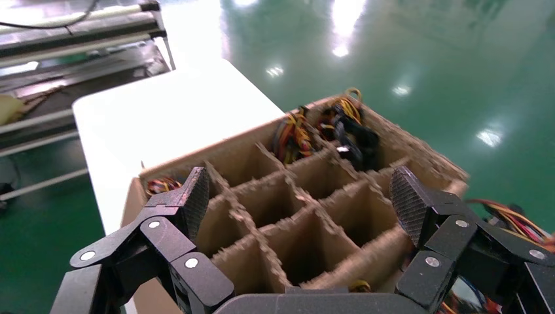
From the camera's viewpoint, is the divider box at x=262, y=216 closer in than point x=146, y=161? -> yes
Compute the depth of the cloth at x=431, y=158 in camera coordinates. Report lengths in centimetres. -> No cloth in view, so I can't say.
Can you tell me whether point x=142, y=100 or point x=107, y=40 is closer to the camera? -> point x=142, y=100
